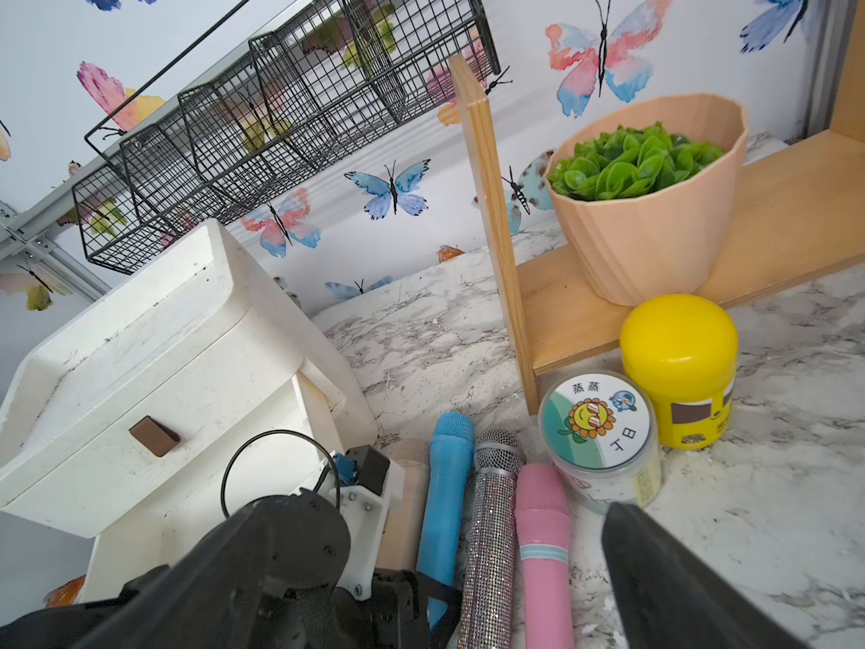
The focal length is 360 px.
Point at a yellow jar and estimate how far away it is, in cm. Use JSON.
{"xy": [678, 339], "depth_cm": 25.7}
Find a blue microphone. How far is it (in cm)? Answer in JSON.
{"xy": [454, 431], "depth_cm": 37.3}
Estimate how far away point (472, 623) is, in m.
0.269
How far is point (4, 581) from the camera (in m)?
0.542
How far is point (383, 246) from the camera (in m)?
0.695
